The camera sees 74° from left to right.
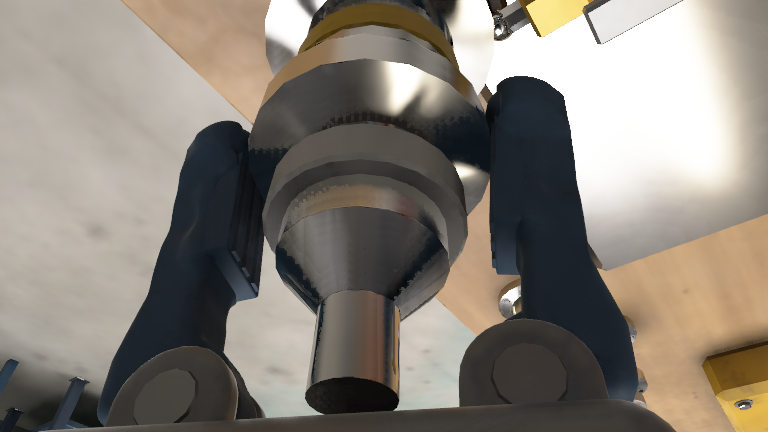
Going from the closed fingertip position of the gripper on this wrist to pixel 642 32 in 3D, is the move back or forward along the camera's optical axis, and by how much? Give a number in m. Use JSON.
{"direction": "forward", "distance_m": 0.135}

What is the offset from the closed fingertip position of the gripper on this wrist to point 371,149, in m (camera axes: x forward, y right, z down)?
(-0.035, 0.000, 0.007)

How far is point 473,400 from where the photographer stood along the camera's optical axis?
0.06 meters

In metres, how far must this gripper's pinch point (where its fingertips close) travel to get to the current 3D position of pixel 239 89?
0.24

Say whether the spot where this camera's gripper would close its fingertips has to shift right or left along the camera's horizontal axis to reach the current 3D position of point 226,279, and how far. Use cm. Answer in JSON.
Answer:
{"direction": "left", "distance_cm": 2.8}

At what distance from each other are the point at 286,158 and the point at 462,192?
34mm

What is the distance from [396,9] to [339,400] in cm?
9.0

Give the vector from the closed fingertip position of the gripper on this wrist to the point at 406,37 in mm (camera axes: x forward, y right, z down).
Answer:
(-7, 8, -22)

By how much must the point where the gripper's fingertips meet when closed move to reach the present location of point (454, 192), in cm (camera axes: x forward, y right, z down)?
(-3.1, 1.5, 1.4)

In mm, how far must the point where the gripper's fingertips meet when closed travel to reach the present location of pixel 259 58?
223

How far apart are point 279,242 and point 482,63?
9.4cm

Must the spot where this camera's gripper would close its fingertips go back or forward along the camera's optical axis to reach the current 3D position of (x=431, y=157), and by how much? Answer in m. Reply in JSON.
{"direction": "back", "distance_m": 0.030}

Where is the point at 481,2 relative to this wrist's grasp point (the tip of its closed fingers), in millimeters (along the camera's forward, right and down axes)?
(18, 29, -41)

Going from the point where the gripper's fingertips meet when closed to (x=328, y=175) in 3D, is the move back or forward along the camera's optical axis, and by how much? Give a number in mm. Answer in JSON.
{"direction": "back", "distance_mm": 34}

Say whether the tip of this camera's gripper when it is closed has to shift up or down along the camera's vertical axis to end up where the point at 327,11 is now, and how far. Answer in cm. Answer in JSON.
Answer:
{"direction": "up", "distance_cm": 3.5}

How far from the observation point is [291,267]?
0.09 meters

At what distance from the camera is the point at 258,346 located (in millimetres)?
2198

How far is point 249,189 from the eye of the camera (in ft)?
0.36

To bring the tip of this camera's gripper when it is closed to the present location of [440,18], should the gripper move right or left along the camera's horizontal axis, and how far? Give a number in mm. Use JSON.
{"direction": "right", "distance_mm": 18}

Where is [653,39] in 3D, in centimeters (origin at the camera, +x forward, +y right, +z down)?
(25.9, 13.7, -9.0)
